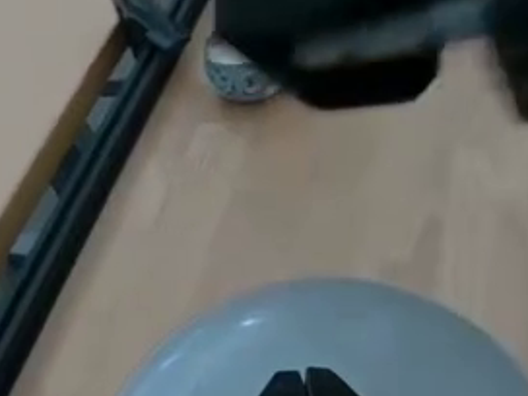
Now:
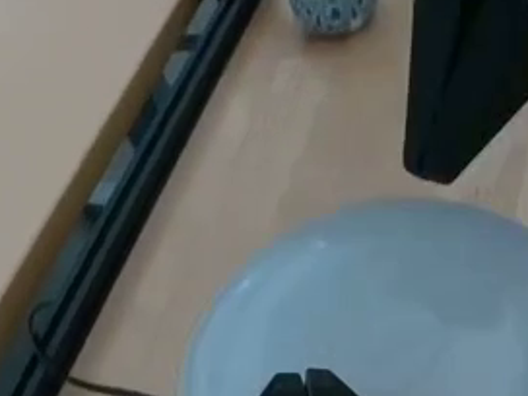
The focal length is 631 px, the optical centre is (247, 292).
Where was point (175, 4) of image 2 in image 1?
[94, 59]
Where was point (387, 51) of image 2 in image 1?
[302, 120]
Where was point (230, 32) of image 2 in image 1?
[147, 92]
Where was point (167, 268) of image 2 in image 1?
[79, 352]
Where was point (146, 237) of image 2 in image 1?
[56, 317]
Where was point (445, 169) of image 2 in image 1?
moved
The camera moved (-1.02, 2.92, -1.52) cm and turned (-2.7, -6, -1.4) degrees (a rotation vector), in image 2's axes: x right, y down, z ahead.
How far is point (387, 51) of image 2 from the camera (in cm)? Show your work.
In image 1: (302, 120)
Lens distortion: small
With the camera's turn undone = (302, 120) rotated by (2.7, 6, 1.4) degrees = (375, 87)
Shift in y = 87 - 51 = 36 px
Pixels from centre = 87 - 292 = -205 px
Depth = (focal length * move down - pixels from centre * move ahead) / shift = (631 * 2.92 - (-205) * (-1.52)) / 36 = (1842.52 - 311.6) / 36 = 1530.92 / 36 = 42.5 cm
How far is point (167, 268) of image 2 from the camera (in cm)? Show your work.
In image 1: (79, 352)
Lens distortion: small
With the camera's turn undone = (79, 352) rotated by (2.7, 6, 1.4) degrees = (147, 318)
Shift in y = 318 - 268 = 50 px
Pixels from centre = 318 - 292 = 26 px
Depth = (focal length * move down - pixels from centre * move ahead) / shift = (631 * 2.92 - 26 * (-1.52)) / 50 = (1842.52 - (-39.52)) / 50 = 1882.04 / 50 = 37.6 cm
